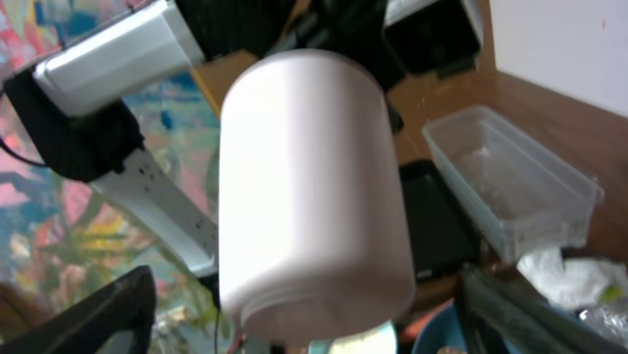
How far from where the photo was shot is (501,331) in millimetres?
70

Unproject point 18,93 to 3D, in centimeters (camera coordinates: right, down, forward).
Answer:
(-27.7, -7.7, 29.9)

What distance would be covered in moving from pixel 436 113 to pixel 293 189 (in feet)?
2.900

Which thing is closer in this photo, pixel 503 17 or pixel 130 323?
pixel 130 323

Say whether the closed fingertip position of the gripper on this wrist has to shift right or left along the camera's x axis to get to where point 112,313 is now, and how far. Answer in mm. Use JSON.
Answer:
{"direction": "left", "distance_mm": 43}

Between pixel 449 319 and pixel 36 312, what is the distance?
1.673 m

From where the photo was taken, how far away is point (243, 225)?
0.094 meters

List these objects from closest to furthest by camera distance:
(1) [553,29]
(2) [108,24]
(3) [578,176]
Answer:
(2) [108,24] < (3) [578,176] < (1) [553,29]

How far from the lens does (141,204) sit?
396 millimetres

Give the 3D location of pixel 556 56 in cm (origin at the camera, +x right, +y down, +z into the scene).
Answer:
(55.0, -26.5, 70.5)

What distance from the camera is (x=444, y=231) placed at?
55.4cm

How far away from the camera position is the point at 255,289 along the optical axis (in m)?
0.087

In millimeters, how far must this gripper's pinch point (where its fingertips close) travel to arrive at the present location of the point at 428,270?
434

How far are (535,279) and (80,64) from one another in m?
0.573

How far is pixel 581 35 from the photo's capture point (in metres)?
0.627

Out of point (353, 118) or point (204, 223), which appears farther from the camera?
point (204, 223)

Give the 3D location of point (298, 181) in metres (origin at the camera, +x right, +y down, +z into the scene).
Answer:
(-0.003, 0.002, 0.091)

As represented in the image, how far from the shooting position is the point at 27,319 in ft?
4.408

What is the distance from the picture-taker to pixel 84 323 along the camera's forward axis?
0.203 ft

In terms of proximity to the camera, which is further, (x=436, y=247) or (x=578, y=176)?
(x=436, y=247)

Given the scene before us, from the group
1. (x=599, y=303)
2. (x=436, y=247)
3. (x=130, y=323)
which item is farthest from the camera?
(x=436, y=247)

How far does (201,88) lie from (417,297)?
0.783m

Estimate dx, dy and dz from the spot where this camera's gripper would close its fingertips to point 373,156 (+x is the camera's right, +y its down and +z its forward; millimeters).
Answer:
(20, -41, 8)

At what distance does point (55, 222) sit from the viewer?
114.4cm

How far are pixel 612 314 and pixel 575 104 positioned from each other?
0.508 m

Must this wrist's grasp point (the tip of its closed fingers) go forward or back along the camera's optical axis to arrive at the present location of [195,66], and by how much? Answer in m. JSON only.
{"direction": "forward", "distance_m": 0.178}

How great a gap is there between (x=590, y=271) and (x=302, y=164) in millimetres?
480
